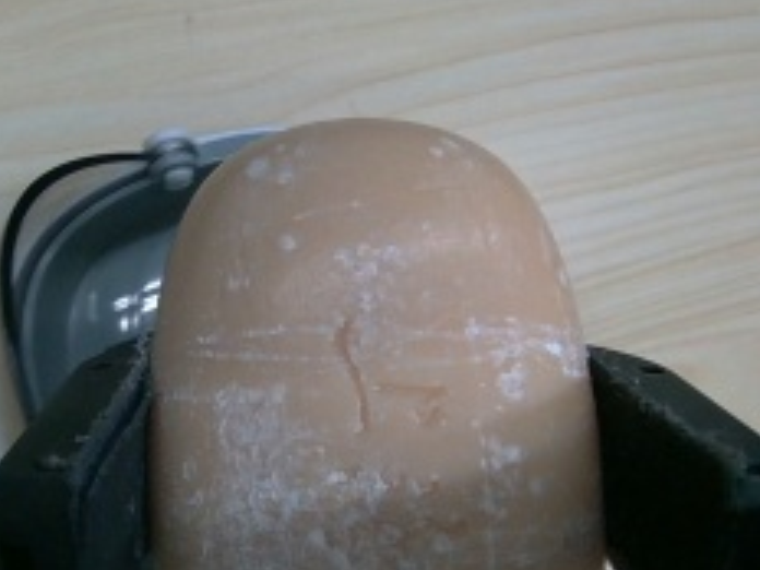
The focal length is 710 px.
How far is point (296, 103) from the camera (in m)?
0.195
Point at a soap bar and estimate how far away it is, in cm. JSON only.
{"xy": [378, 535], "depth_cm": 7.4}
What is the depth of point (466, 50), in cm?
21.3
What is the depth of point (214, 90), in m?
0.190
